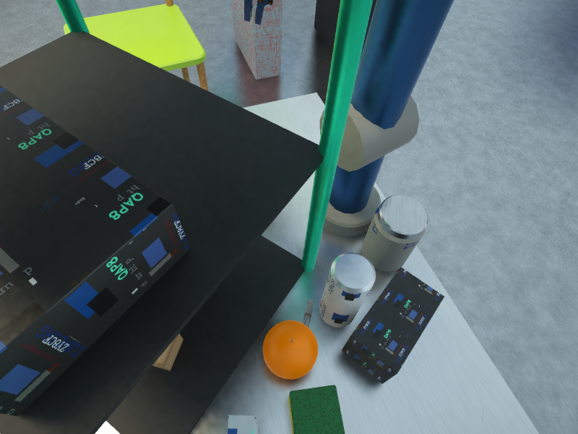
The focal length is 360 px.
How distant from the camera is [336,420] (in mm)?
414

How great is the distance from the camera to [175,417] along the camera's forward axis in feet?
1.429

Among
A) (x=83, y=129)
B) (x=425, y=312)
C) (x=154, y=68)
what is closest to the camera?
(x=83, y=129)

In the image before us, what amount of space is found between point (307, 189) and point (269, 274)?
0.187 metres

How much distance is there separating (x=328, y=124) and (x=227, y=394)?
1.181 feet

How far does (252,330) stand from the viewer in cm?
49.8

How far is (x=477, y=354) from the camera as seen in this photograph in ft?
1.637

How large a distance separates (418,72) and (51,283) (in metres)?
0.375

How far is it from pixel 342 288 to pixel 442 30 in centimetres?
248.9

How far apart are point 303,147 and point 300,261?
249 mm

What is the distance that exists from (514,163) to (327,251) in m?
1.500

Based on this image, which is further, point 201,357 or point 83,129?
point 201,357

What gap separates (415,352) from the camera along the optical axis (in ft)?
1.630

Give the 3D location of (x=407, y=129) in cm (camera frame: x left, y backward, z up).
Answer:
(-15.0, -45.4, 11.2)

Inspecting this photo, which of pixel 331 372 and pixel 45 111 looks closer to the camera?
pixel 45 111

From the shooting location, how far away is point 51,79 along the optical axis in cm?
40.1

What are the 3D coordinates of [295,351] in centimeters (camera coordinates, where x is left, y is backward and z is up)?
(-0.7, -42.9, -16.2)

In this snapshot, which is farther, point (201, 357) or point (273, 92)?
point (273, 92)

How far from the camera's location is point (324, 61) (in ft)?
6.784

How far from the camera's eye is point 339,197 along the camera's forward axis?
559 millimetres

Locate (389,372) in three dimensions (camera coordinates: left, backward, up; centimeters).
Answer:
(-12.0, -42.9, -18.7)

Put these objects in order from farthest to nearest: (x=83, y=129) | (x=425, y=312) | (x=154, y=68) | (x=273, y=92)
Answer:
(x=273, y=92) > (x=425, y=312) > (x=154, y=68) > (x=83, y=129)

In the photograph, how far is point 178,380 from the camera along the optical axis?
18.06 inches
